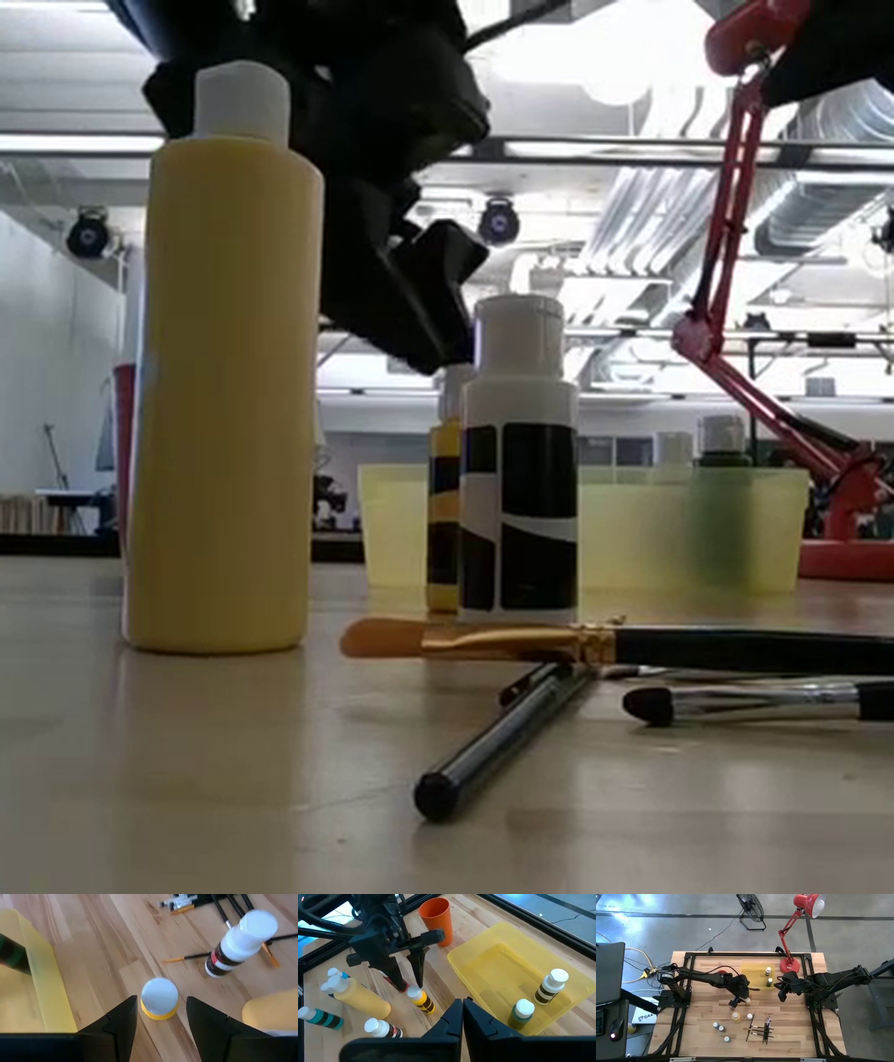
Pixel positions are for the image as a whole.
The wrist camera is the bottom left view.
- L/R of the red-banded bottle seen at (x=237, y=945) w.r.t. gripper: Right.
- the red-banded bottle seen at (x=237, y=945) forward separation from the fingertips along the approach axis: 4.2 cm.
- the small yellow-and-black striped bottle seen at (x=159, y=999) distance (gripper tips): 0.6 cm.
